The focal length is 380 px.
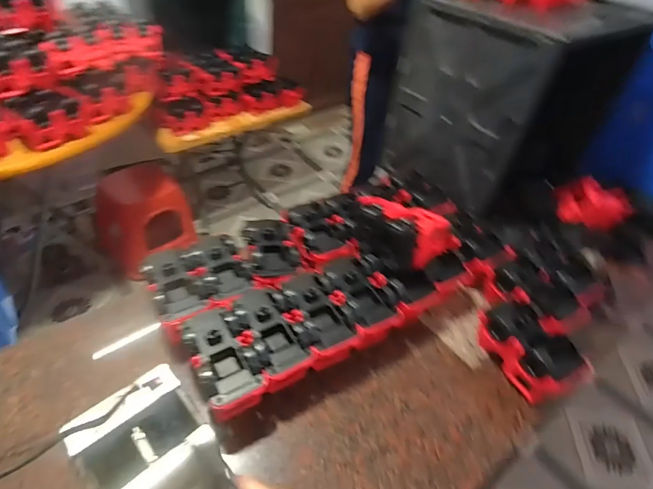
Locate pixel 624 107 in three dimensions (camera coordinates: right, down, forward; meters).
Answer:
(0.800, -0.371, 1.102)

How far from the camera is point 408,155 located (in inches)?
40.43

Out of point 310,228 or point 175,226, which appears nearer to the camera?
point 310,228

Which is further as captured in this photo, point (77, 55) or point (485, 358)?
point (77, 55)

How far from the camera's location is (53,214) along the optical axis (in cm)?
174.4

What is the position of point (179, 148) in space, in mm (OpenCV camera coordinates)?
(-537, -346, 1355)

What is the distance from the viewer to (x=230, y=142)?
83.59 inches

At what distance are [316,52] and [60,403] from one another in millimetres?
2487

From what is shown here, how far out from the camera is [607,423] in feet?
4.440

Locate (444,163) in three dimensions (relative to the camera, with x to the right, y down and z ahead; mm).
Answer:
(276, -191, 931)

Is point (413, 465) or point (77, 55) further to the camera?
point (77, 55)

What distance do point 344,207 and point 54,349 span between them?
0.591 meters

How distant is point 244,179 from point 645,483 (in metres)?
2.166

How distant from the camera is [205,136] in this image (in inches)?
56.26

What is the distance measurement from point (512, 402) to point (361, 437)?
262 millimetres

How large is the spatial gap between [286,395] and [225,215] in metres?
1.521

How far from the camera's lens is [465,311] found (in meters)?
0.770

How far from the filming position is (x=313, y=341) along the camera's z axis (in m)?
0.569

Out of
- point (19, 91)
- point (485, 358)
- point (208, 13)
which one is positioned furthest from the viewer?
point (208, 13)

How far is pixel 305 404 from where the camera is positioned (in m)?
0.591

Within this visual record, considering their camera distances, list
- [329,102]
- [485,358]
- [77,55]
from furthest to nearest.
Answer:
[329,102]
[77,55]
[485,358]

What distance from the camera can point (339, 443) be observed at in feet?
1.841

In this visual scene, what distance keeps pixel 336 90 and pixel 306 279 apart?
221.5cm
